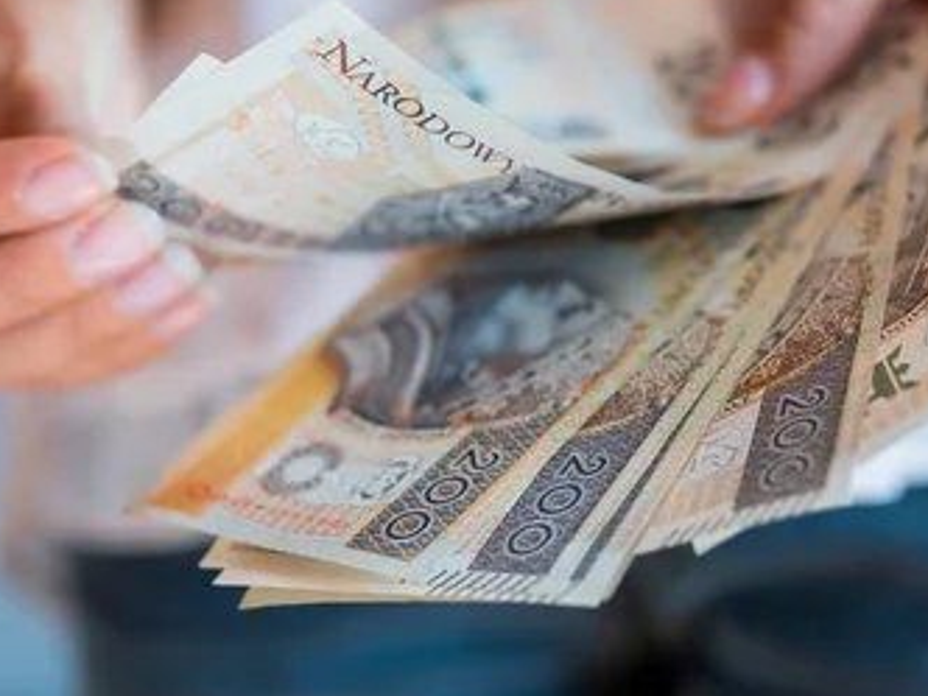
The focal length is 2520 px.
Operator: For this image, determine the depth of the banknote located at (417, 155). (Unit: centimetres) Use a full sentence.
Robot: The picture puts the banknote located at (417, 155) at a depth of 42.1cm.
